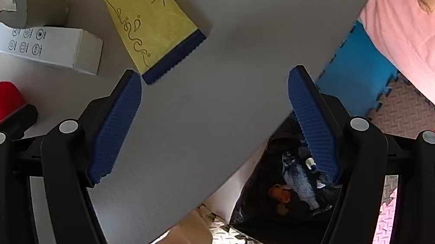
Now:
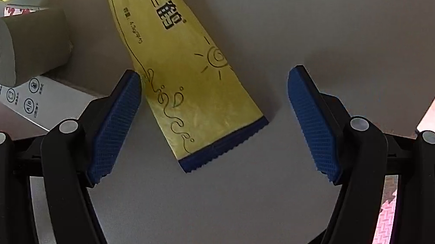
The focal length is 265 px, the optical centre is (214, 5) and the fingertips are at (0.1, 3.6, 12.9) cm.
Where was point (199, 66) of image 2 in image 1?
out of view
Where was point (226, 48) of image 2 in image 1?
out of view
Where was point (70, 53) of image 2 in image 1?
[66, 14]
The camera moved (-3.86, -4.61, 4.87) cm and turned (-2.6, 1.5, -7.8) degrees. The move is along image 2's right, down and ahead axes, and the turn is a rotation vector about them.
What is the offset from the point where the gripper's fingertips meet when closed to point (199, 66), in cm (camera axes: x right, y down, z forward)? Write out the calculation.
Same point in image 1: out of view, so can't triangulate
Estimated depth ≈ 12.1 cm
Right of the camera = (x - centre x) · depth / focal length = (199 - 214) · 12.1 / 265 = -0.7 cm
Down from the camera = (y - centre y) · depth / focal length = (66 - 5) · 12.1 / 265 = 2.8 cm
Offset = (right, down, depth) - fingertips = (-0.7, 2.8, 12.1) - (0.1, 3.6, 12.9) = (-0.8, -0.8, -0.8) cm
Is that point where the fingertips would close? yes
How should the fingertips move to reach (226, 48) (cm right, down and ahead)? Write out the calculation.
Same point in image 1: out of view, so can't triangulate
Estimated depth ≈ 13.6 cm
Right of the camera = (x - centre x) · depth / focal length = (226 - 214) · 13.6 / 265 = 0.6 cm
Down from the camera = (y - centre y) · depth / focal length = (48 - 5) · 13.6 / 265 = 2.2 cm
Offset = (right, down, depth) - fingertips = (0.6, 2.2, 13.6) - (0.1, 3.6, 12.9) = (0.5, -1.4, 0.7) cm
Is that point where the fingertips would close? maybe
